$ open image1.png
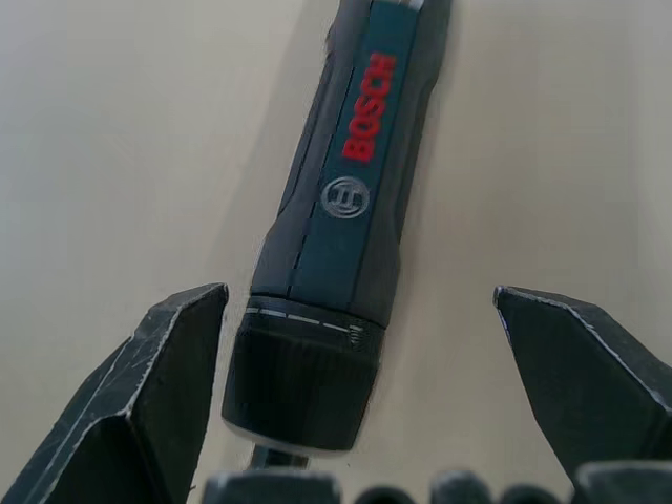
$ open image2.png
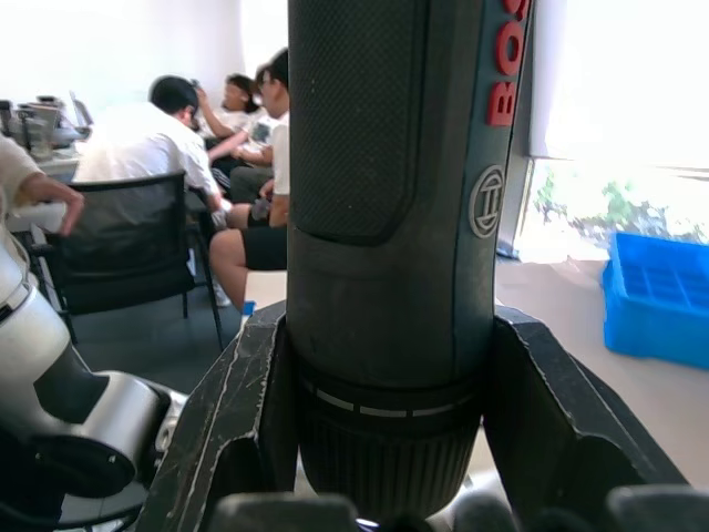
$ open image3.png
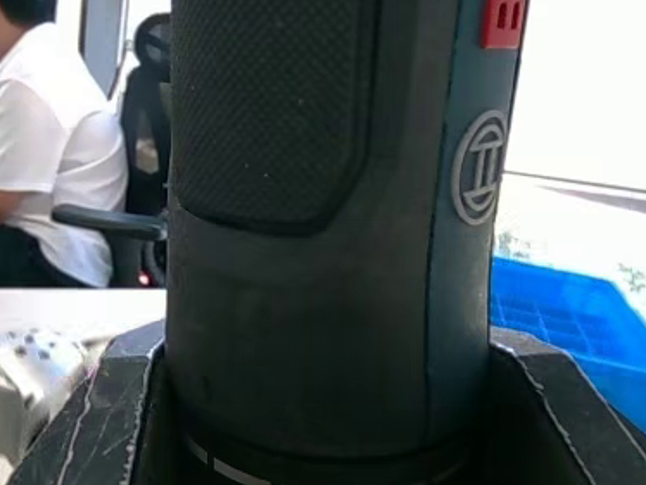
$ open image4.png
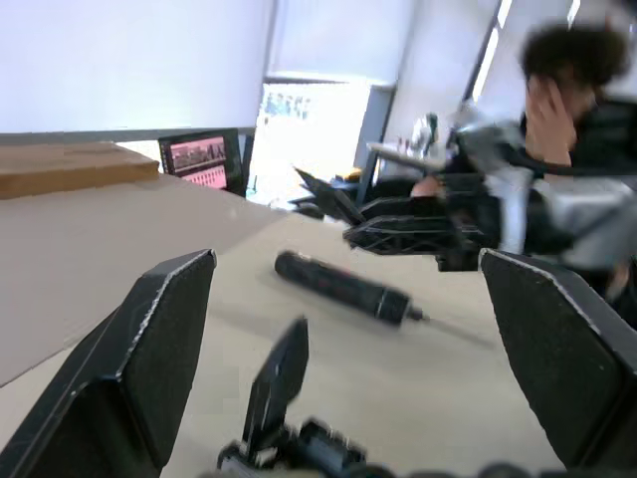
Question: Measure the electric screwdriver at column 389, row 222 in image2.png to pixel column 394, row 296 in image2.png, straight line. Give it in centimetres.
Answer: ~1.1 cm

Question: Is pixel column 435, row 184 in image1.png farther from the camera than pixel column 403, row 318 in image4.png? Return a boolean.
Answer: false

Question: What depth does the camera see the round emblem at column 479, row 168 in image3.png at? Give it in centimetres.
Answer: ~6.6 cm

